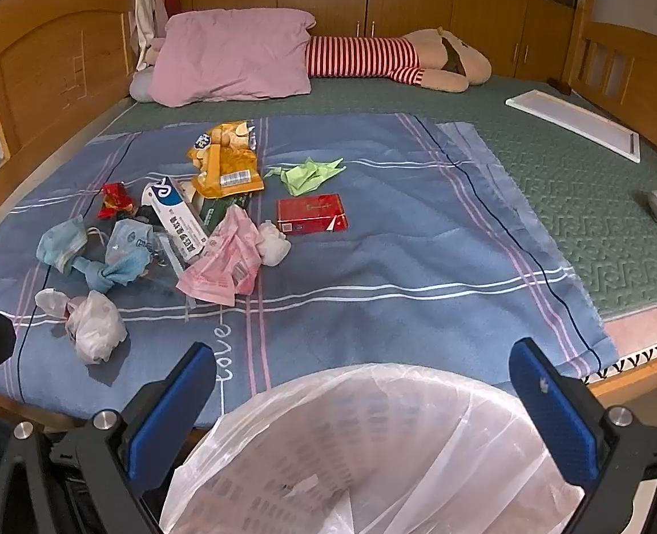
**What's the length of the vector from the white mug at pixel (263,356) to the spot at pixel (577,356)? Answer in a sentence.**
I can't tell, because I don't see any white mug.

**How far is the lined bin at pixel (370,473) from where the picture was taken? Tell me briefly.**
32.4 cm or so.

